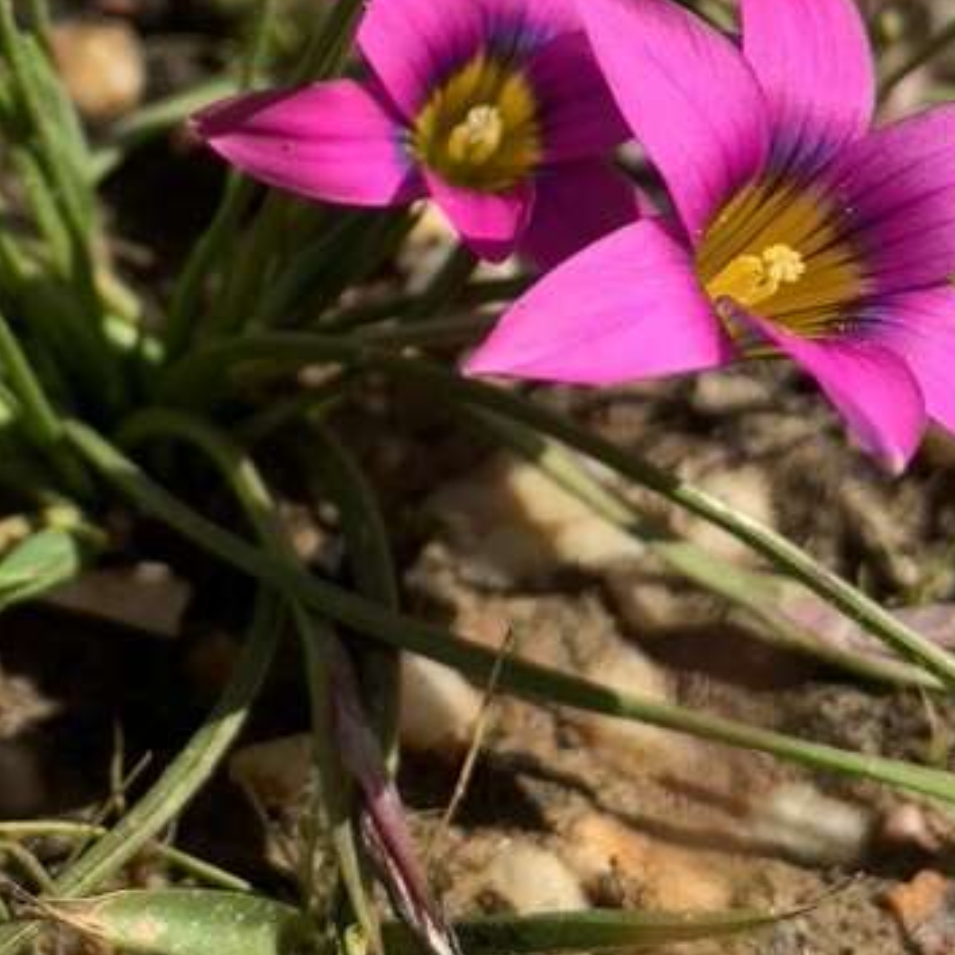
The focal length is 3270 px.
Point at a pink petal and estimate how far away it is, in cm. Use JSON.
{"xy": [610, 317], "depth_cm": 16.2}
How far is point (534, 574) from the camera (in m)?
0.213
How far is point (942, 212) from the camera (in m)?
0.176
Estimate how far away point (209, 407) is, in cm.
21.4
